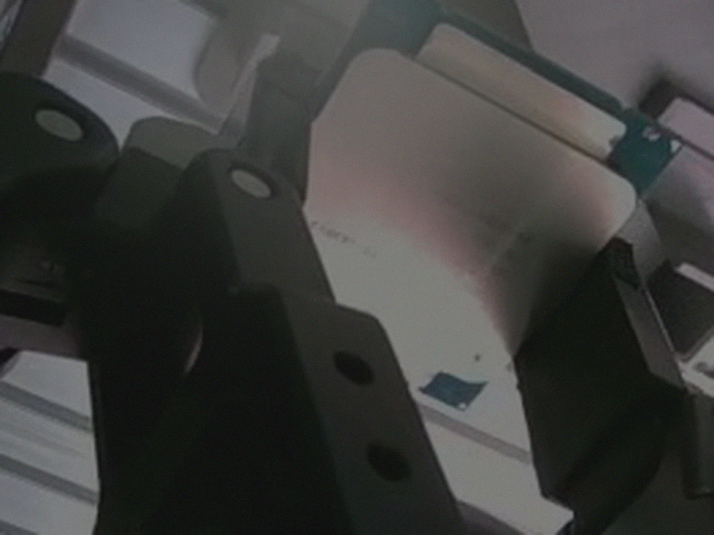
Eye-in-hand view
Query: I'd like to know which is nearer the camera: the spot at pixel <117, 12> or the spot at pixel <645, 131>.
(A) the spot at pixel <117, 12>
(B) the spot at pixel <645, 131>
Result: (B)
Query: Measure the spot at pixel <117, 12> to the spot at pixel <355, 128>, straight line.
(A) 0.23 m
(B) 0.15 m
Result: (A)
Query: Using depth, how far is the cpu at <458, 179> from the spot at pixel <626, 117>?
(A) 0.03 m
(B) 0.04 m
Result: (A)
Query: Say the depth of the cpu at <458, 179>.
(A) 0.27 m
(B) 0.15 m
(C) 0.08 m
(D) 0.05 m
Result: (B)
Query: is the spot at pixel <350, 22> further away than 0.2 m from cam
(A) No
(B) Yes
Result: (B)
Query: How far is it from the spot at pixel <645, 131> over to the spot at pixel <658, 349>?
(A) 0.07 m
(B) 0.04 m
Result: (B)
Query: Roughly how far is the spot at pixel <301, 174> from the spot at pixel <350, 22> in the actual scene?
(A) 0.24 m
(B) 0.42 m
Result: (A)
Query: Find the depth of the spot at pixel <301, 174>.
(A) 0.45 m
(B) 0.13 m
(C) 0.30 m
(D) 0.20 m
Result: (B)
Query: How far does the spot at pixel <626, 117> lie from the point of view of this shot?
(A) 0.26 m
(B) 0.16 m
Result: (B)
